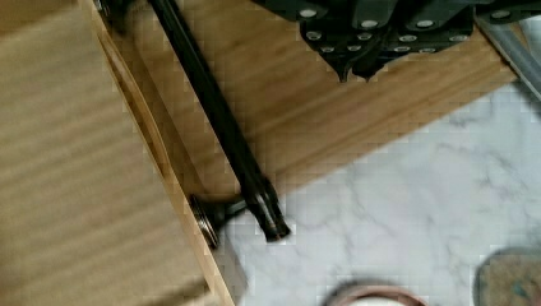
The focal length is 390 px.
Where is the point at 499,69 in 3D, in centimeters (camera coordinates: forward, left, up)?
(41.3, -23.3, 8.3)

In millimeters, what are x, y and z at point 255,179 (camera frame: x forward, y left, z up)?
(333, 18, -26)

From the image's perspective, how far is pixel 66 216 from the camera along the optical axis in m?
0.395

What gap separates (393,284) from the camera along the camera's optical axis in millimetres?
399

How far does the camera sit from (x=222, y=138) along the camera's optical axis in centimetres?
33.9

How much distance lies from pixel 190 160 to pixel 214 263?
0.430 ft

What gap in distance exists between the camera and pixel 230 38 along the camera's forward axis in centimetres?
42.0

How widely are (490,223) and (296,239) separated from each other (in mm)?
199

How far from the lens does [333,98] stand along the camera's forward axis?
408mm

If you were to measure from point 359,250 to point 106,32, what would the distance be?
0.314 metres

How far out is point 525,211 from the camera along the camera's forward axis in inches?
15.96

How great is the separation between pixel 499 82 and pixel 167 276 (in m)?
0.391

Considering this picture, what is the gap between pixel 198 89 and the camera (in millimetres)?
346

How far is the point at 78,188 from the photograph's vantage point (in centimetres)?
39.8

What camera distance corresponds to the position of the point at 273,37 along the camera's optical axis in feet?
1.375

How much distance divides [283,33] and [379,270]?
0.266 m

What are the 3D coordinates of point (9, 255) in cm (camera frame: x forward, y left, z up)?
(39.1, 26.6, -10.7)

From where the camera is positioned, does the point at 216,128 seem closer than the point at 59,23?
Yes

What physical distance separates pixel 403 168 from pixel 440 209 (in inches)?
2.18
